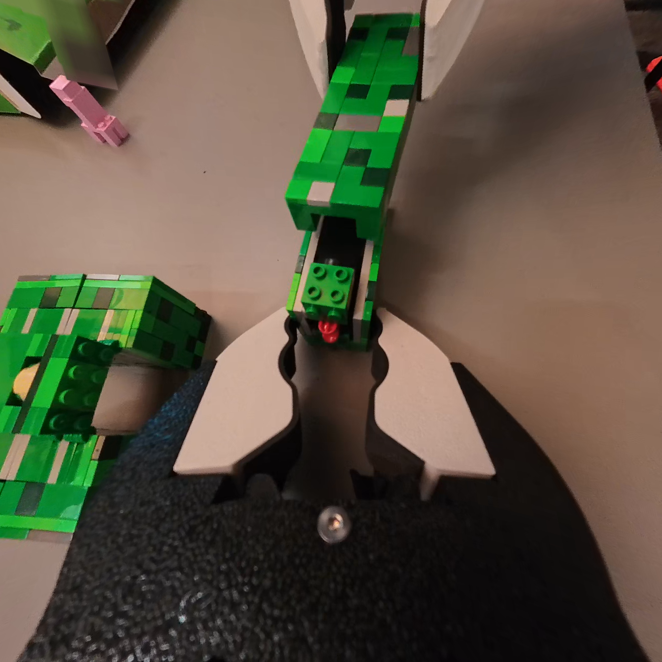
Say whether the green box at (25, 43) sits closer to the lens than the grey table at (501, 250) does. nope
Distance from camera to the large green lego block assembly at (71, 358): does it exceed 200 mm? nope
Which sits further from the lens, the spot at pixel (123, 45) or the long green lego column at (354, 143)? the spot at pixel (123, 45)
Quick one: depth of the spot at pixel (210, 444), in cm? 6.7 cm
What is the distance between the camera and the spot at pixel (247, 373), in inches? 3.5 in
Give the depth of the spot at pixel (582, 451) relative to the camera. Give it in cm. 12.2 cm
